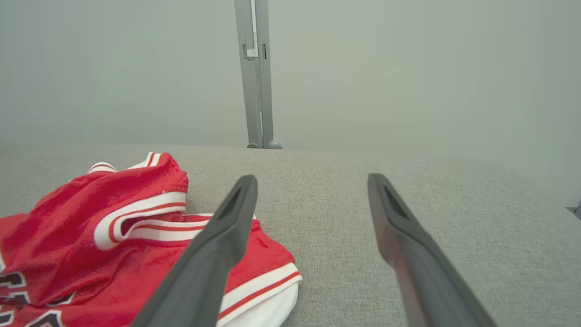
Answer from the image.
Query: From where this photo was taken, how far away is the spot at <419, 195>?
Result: Estimated at 34.8 cm.
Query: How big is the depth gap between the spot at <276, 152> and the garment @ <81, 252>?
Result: 27.3 cm.
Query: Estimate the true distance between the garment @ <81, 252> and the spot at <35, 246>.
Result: I get 2.6 cm.
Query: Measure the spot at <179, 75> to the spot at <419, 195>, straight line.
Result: I get 65.2 cm.
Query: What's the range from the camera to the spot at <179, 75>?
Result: About 73.0 cm.
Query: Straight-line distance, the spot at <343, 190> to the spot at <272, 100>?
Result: My estimate is 46.1 cm.
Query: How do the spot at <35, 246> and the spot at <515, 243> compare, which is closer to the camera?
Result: The spot at <35, 246> is closest.
